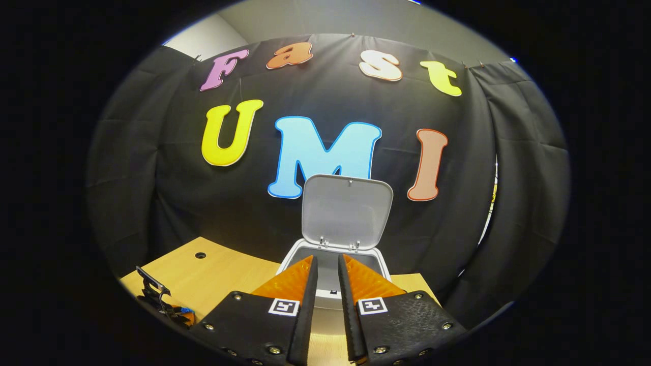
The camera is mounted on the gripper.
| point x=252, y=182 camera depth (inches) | 21 |
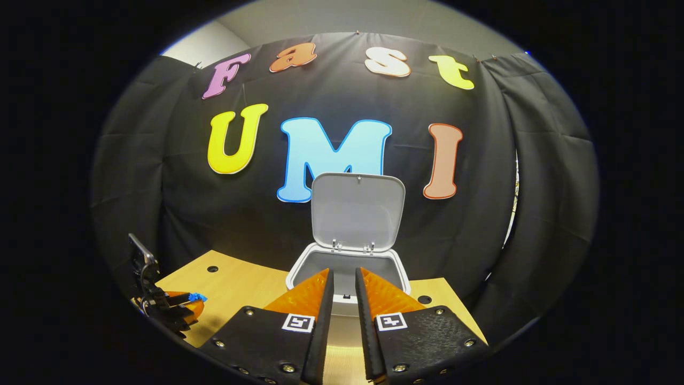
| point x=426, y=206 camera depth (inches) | 22 |
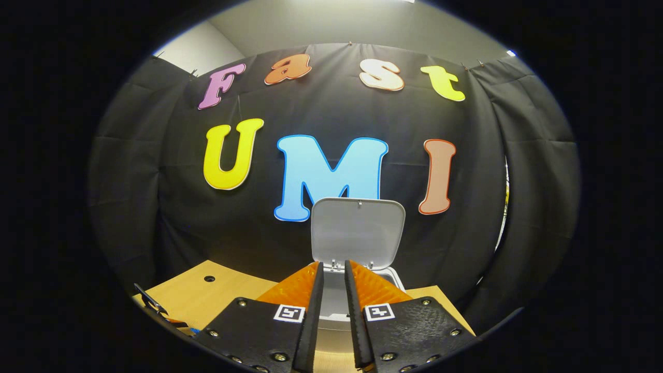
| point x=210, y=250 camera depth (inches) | 22 |
